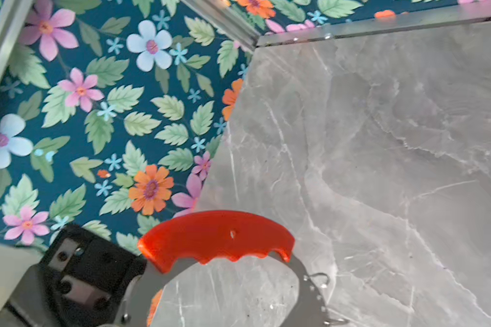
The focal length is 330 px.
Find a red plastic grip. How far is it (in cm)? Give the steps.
Position in the image: (204, 236)
Endpoints: (213, 211), (217, 257)
Apparent size = √((217 - 213)² + (257 - 211)²) = 46 px
Actual size ≈ 2.1 cm
Depth = focal length · actual size / apparent size = 330 · 2.1 / 46 = 15.1 cm
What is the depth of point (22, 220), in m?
0.592
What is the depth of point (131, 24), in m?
0.632
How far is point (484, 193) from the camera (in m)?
0.320
